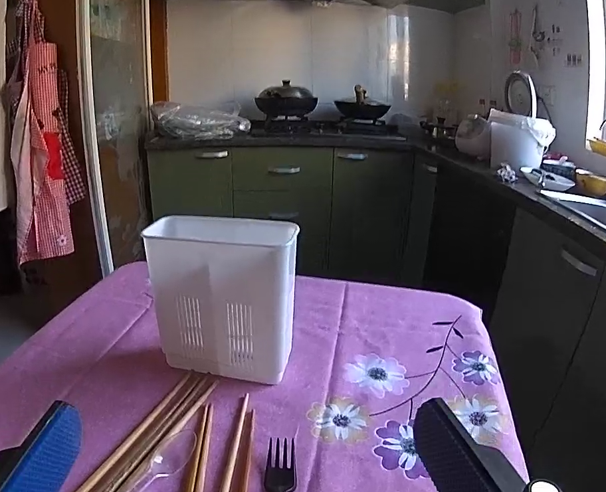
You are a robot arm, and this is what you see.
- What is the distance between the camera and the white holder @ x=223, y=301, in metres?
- 0.376 metres
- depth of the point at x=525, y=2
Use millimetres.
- 1545 millimetres
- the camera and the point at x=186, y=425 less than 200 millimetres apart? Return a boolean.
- False
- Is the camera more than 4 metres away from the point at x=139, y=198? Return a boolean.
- False
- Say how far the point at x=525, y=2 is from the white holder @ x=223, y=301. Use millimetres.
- 2119 millimetres
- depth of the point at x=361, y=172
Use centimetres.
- 193.8 centimetres
